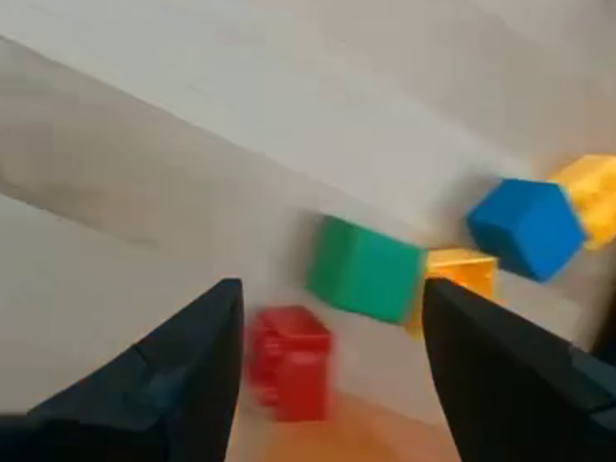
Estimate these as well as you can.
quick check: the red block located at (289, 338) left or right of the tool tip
Left.
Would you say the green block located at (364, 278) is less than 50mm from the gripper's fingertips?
Nope.
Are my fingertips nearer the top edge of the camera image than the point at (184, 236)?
Nope.
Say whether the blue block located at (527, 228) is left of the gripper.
Nope.
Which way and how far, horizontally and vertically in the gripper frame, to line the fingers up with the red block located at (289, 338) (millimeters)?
Left by 12mm, down by 53mm.
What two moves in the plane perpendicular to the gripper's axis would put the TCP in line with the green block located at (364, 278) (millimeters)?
Right by 15mm, down by 34mm.
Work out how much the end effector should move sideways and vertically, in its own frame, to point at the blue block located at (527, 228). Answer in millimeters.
Right by 82mm, down by 24mm.
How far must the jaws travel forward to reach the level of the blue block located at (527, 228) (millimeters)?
~102mm.
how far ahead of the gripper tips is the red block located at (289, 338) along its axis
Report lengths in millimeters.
~68mm.
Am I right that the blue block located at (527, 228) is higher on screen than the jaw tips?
Yep.
